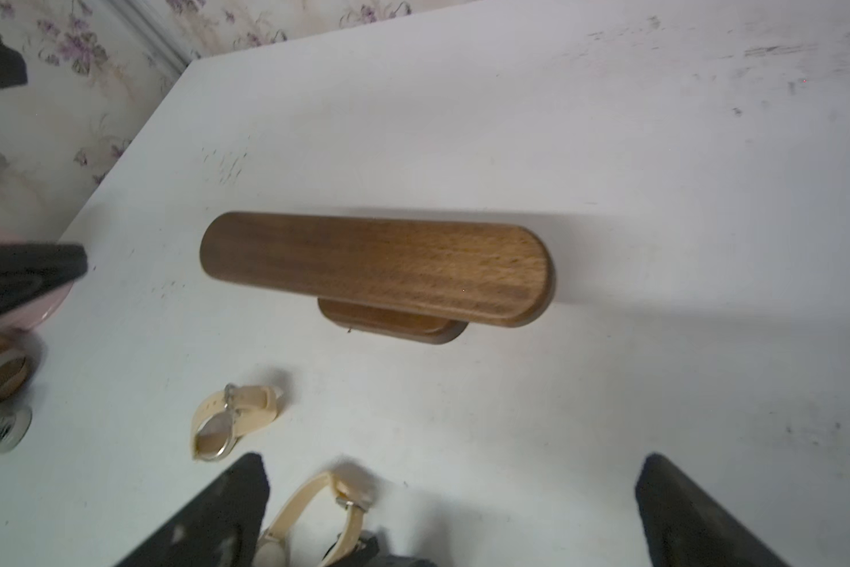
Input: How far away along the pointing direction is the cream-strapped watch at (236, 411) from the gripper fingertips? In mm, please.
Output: Around 137 millimetres.
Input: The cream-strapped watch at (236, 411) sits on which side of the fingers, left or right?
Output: Left.
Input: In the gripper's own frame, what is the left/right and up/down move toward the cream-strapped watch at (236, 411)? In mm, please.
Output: 151 millimetres to the left and 129 millimetres down.
